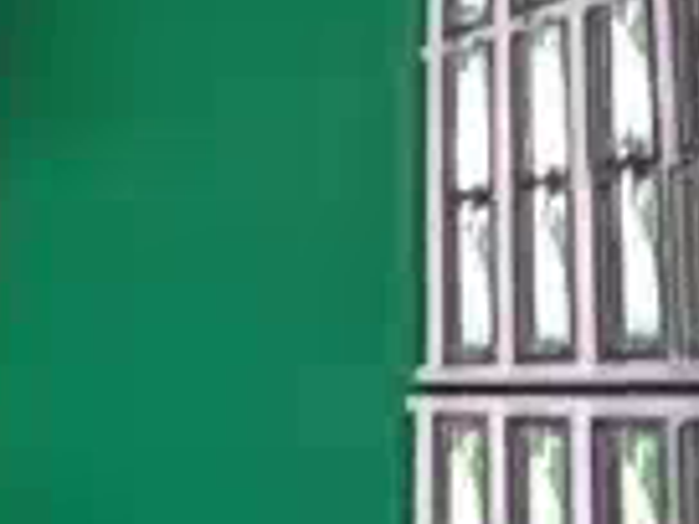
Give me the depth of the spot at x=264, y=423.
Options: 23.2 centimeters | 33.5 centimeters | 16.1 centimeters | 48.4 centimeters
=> 48.4 centimeters
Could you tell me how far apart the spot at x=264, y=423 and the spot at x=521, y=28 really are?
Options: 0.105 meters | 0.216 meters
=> 0.216 meters
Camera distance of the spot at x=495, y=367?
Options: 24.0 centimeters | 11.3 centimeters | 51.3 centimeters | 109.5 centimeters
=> 51.3 centimeters
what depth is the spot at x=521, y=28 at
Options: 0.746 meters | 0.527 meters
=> 0.527 meters
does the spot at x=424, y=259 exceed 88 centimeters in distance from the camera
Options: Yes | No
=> No
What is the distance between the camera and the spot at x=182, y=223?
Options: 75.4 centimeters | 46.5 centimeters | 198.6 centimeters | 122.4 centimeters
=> 46.5 centimeters
